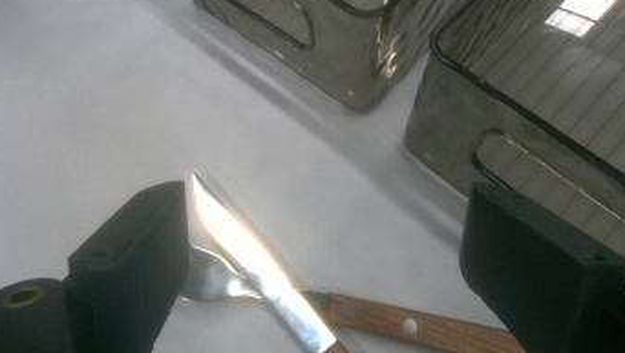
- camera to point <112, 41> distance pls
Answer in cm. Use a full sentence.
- From the lens, point <112, 41> is about 25.9 cm away.
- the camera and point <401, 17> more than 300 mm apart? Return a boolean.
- false
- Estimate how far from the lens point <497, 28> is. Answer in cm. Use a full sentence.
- Point <497, 28> is at a depth of 21.1 cm.
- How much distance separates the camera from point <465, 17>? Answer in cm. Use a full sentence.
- The z-distance from the camera to point <465, 17> is 15.5 cm.
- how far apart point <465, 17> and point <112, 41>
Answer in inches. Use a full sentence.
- From point <465, 17> to point <112, 41> it is 8.7 in.
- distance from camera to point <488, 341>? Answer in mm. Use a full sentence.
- The distance from the camera to point <488, 341> is 170 mm.
